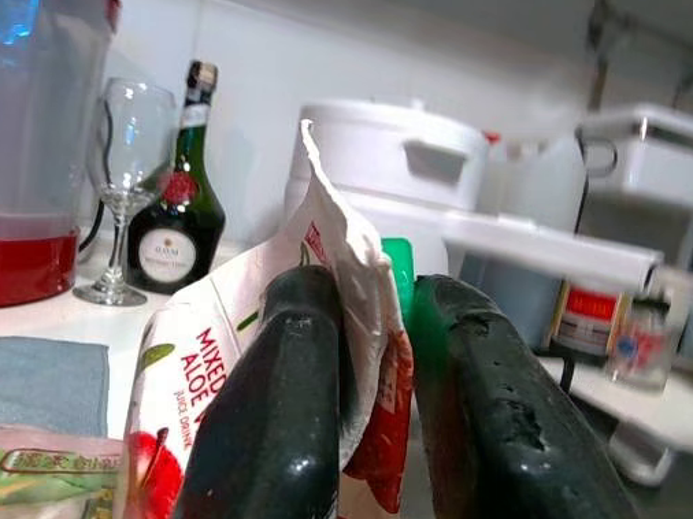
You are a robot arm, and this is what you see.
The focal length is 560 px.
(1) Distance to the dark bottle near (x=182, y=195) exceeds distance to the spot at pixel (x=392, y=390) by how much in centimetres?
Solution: 46.7
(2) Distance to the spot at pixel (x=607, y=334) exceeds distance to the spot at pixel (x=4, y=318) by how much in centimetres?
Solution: 19.1
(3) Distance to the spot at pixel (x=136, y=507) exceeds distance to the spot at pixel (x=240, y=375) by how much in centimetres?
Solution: 4.7
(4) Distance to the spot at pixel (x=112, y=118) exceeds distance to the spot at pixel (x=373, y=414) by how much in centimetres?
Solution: 43.4
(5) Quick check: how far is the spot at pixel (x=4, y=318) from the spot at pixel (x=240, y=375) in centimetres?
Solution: 41.3
